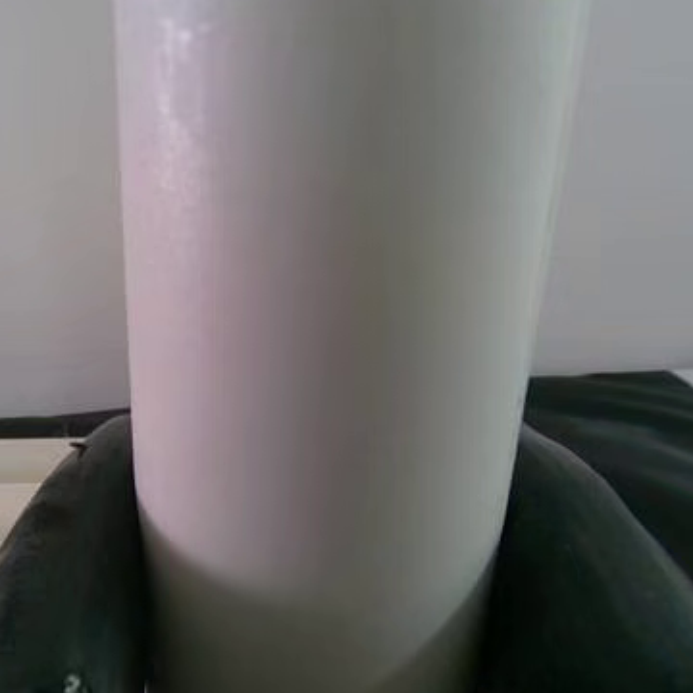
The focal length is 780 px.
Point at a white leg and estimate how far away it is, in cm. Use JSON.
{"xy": [343, 93], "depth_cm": 5.3}
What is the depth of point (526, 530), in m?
0.07
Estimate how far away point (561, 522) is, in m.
0.07
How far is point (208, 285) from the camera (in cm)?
5.9
